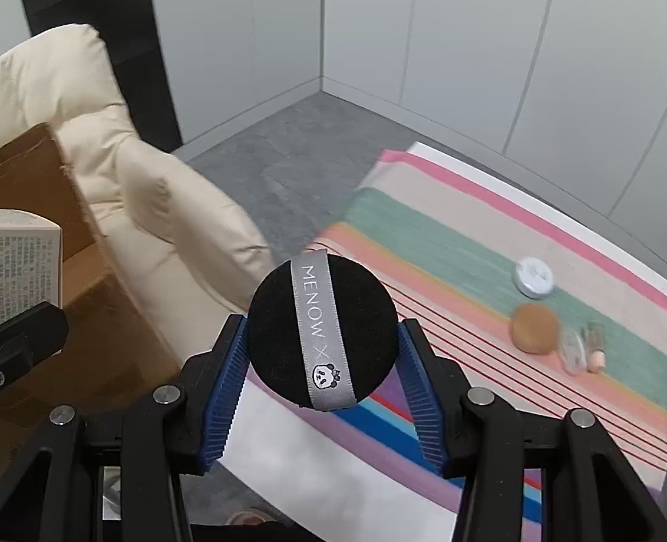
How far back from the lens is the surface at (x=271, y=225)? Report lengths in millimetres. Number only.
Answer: 1080
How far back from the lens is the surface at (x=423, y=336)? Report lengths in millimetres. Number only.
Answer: 112
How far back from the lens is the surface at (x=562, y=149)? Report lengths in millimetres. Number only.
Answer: 1021
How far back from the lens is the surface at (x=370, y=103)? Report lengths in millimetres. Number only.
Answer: 1454
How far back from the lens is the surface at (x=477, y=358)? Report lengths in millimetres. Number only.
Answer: 363
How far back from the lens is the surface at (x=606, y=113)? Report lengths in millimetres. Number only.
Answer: 826
